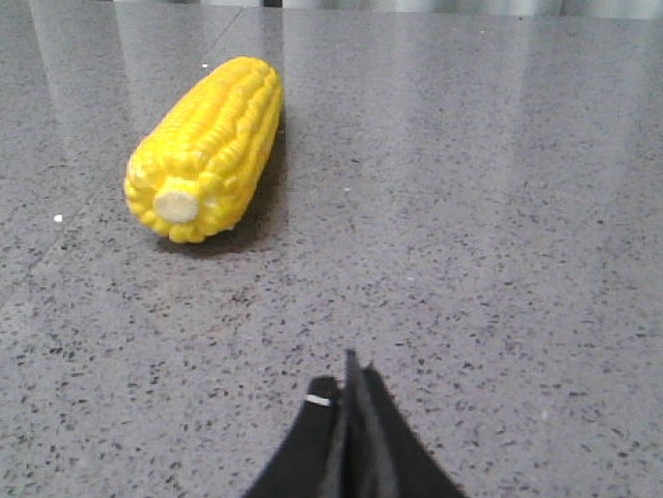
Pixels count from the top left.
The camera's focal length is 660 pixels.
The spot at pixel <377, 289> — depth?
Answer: 254mm.
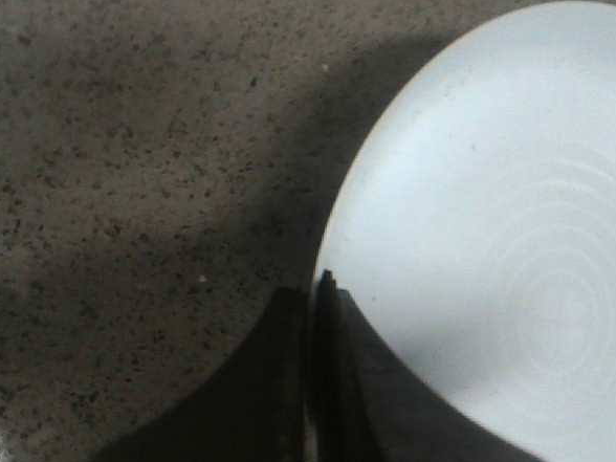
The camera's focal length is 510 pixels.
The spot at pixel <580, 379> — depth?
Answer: 181mm.
